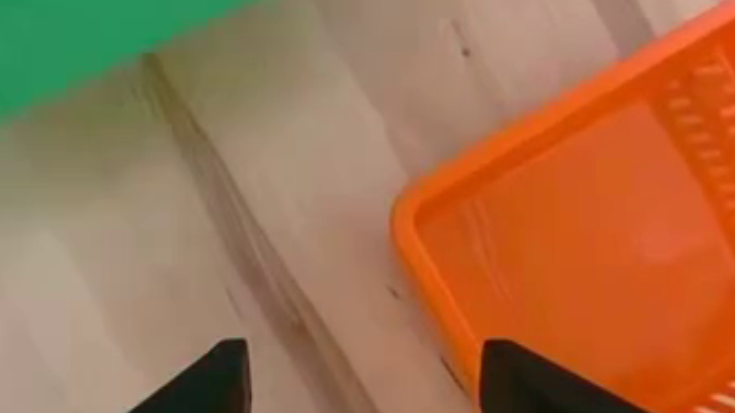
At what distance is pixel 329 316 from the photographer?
203 mm

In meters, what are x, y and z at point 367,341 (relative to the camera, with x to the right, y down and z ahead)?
(0.000, 0.039, 0.206)

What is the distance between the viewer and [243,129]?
0.20 m

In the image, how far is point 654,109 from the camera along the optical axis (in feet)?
0.77

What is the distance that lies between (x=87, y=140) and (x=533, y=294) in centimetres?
13.7

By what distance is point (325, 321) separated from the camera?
0.20 metres

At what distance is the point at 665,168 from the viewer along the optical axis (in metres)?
0.24

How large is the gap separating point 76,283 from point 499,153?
11.4 cm

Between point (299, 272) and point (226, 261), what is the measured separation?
21mm

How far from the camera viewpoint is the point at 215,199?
0.20 metres

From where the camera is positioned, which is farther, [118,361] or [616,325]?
[616,325]

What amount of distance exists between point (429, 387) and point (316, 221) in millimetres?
58

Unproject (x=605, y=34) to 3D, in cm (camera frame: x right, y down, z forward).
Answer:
(7.5, -5.4, 23.6)

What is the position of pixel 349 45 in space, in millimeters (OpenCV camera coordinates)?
(-6, -47, 213)

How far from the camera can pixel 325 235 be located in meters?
0.20

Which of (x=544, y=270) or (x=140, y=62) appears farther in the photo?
(x=544, y=270)

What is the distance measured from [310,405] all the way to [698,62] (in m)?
0.16

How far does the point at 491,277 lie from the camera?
0.712 feet

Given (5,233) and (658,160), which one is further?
(658,160)

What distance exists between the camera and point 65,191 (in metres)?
0.19

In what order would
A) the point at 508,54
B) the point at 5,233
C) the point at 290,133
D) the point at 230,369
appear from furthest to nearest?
the point at 508,54 → the point at 290,133 → the point at 5,233 → the point at 230,369

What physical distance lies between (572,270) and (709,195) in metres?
0.05

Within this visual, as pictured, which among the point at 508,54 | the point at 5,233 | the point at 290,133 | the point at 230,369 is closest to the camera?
the point at 230,369
